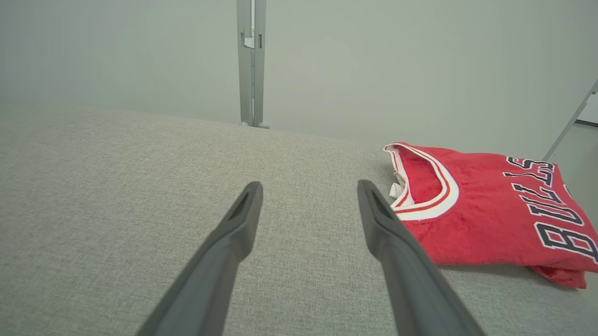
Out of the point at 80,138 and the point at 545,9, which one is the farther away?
point at 545,9

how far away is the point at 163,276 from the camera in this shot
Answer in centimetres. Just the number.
19.3

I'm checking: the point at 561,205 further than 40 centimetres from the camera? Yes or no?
No.

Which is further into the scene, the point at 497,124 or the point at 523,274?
point at 497,124

